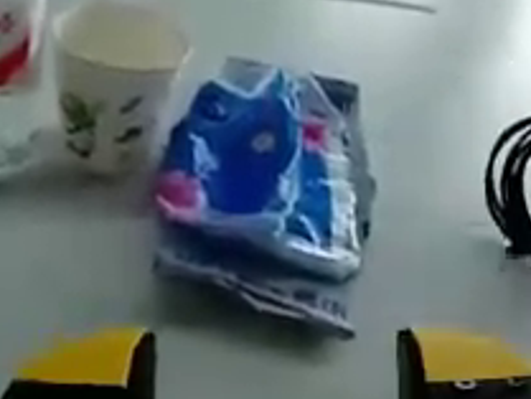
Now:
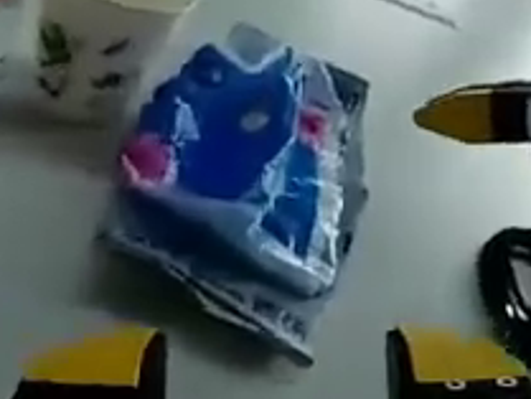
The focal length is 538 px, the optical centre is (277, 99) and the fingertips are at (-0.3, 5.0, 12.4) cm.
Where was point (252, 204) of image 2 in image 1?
[275, 212]
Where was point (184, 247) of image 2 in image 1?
[226, 260]
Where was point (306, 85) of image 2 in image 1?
[301, 99]
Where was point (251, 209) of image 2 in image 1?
[274, 217]
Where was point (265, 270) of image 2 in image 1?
[299, 266]
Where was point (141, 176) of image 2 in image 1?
[176, 209]
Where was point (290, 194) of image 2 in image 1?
[306, 197]
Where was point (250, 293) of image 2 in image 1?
[290, 287]
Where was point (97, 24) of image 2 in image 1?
[111, 89]
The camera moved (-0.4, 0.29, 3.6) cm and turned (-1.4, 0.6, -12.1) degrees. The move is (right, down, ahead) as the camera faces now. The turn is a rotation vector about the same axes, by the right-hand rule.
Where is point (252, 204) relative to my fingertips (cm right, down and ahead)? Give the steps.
In image 1: (275, 212)
Lens distortion: small
Corrected for the turn = (275, 212) rotated by (1.4, -0.6, 12.1) degrees = (247, 195)
Shift in y = 195 - 204 = -9 px, too small to triangulate
Estimated depth ~ 21.7 cm
Right of the camera = (x - centre x) * depth / focal length = (252 - 277) * 21.7 / 538 = -1.0 cm
Down from the camera = (y - centre y) * depth / focal length = (204 - 99) * 21.7 / 538 = 4.2 cm
From the fingertips = (right, down, depth) - fingertips = (-1.0, 4.2, 21.7) - (-0.3, 5.0, 12.4) = (-0.7, -0.8, 9.3) cm
Would the fingertips close on that exact spot? no
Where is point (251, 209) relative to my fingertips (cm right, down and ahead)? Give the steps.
In image 1: (274, 217)
Lens distortion: small
Corrected for the turn = (274, 217) rotated by (1.4, -0.6, 12.1) degrees = (245, 200)
Shift in y = 200 - 209 = -9 px, too small to triangulate
Estimated depth ~ 21.3 cm
Right of the camera = (x - centre x) * depth / focal length = (251 - 277) * 21.3 / 538 = -1.0 cm
Down from the camera = (y - centre y) * depth / focal length = (209 - 99) * 21.3 / 538 = 4.4 cm
From the fingertips = (right, down, depth) - fingertips = (-1.0, 4.4, 21.3) - (-0.3, 5.0, 12.4) = (-0.7, -0.6, 8.9) cm
Would the fingertips close on that exact spot? no
